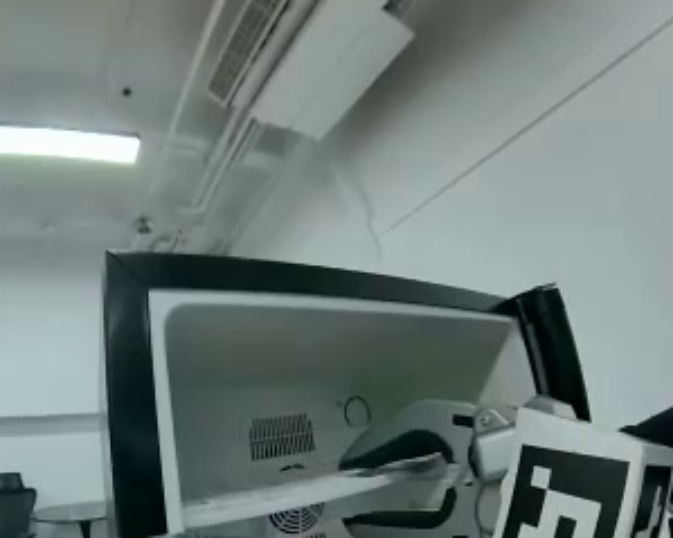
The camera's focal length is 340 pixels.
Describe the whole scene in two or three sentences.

An open, mostly empty fridge-like compartment with a dark outer frame and a pale interior stands in a white-walled room. A gripper with dark fingers and a black-and-white square marker reaches in from the right, near a flat shelf. Above are a lit ceiling light and some ducts or pipes, and part of a dark chair and a round table show at the lower left.

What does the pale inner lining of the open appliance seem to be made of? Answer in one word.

Plastic

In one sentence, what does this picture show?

It shows a robotic-looking gripper reaching into an open, fridge-like appliance in a room with white walls.

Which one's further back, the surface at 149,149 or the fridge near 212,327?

For the surface at 149,149 versus the fridge near 212,327, the deeper object is the surface at 149,149.

